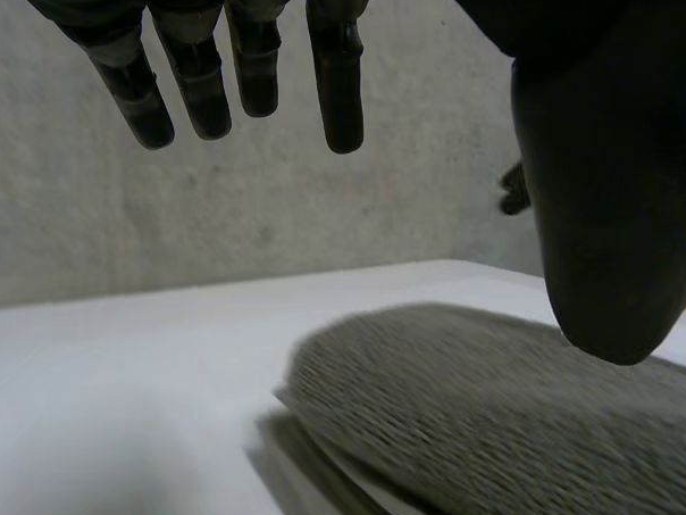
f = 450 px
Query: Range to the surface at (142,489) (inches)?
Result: The depth is 9.2 inches.
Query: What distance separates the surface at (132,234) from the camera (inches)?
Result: 23.0 inches from the camera.
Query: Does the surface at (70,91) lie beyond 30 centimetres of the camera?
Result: yes
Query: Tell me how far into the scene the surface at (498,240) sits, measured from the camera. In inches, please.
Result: The depth is 41.5 inches.
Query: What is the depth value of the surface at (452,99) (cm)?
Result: It's 88.9 centimetres away.
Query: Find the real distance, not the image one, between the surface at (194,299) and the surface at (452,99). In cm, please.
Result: That's roughly 63.3 centimetres.
